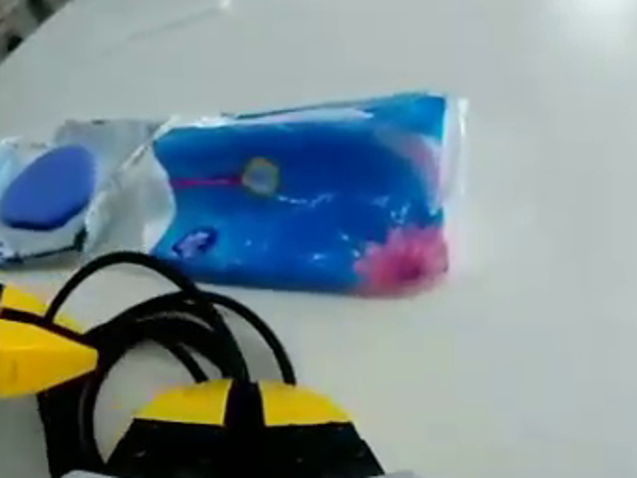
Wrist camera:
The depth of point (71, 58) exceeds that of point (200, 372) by 298 millimetres.
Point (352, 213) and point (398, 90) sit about 97 millimetres from each other.
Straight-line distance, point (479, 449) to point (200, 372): 108 millimetres.
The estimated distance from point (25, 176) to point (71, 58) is 308 millimetres.
